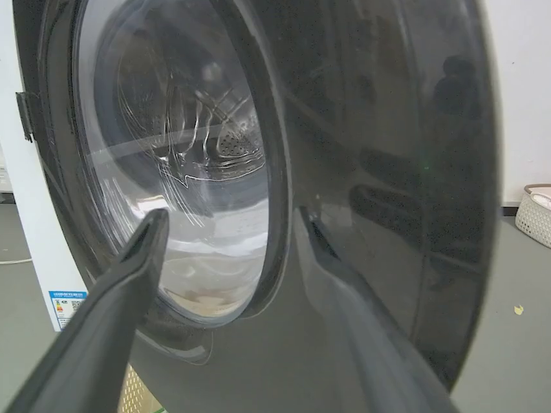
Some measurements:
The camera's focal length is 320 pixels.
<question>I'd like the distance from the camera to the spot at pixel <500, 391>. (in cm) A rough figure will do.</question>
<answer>About 66 centimeters.</answer>
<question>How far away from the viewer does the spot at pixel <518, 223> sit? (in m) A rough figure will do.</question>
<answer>About 1.25 meters.</answer>
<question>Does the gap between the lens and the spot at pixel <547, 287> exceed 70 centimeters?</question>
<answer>Yes.</answer>
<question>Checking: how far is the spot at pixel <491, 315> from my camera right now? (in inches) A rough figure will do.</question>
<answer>About 33 inches.</answer>
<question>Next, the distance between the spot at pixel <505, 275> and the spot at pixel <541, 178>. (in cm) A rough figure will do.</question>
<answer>About 53 centimeters.</answer>
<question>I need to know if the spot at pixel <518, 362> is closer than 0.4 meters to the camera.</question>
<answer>No.</answer>
